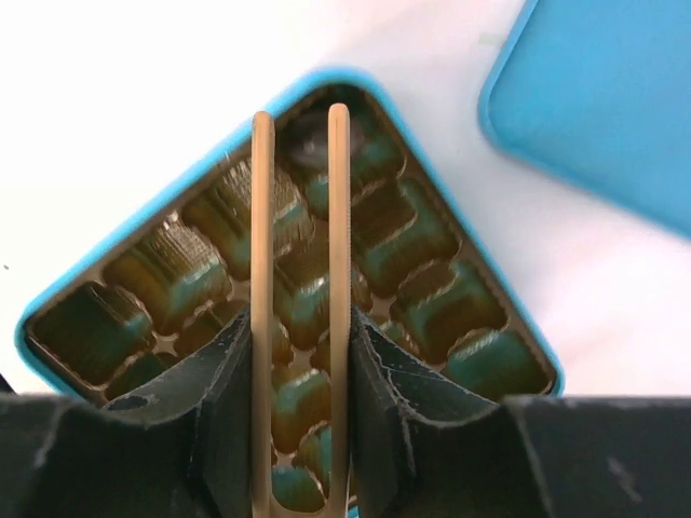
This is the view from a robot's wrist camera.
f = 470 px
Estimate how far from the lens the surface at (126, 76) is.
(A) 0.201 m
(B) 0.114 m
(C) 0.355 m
(A)
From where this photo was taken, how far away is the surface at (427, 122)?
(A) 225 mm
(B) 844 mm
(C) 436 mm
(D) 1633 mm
(A)
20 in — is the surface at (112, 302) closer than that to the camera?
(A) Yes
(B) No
(A)
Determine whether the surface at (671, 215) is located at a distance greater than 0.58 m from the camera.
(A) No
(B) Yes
(A)
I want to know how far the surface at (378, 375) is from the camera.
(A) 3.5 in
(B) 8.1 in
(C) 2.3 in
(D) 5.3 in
(A)
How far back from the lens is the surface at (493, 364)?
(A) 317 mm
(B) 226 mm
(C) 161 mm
(B)
